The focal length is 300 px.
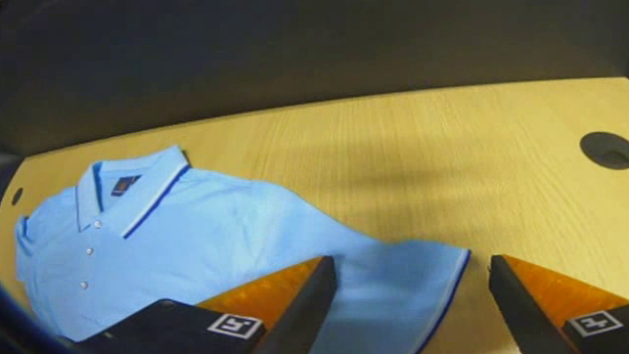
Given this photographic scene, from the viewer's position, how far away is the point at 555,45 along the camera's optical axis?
0.211 meters

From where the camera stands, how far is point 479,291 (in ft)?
0.464

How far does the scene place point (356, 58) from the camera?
0.878 feet

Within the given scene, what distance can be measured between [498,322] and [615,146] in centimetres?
21.8

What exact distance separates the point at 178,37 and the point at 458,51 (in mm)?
292

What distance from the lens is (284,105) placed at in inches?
13.09

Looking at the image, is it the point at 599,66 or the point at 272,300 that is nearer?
the point at 272,300

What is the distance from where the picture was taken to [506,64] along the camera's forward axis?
24.9cm

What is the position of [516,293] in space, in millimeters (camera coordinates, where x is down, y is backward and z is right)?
(57, -89, 75)

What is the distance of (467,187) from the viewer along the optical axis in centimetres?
19.3

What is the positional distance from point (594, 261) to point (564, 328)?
116mm

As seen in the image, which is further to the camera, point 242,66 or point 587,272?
point 242,66

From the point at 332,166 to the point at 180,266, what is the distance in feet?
0.552

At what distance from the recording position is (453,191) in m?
0.194

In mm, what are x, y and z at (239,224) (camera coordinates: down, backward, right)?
(43, -231, -64)

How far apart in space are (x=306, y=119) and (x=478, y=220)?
20.1cm

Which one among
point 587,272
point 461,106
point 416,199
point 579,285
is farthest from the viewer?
point 461,106

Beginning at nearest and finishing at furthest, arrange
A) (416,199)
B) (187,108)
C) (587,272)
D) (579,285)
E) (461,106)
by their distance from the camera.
(579,285), (587,272), (416,199), (461,106), (187,108)

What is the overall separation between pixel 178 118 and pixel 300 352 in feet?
1.158

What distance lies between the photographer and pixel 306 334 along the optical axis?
107mm

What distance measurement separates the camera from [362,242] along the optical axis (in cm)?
18.8

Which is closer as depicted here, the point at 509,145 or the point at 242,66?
the point at 509,145

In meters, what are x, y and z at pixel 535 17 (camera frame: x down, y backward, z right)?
(-0.183, -0.188, 0.204)
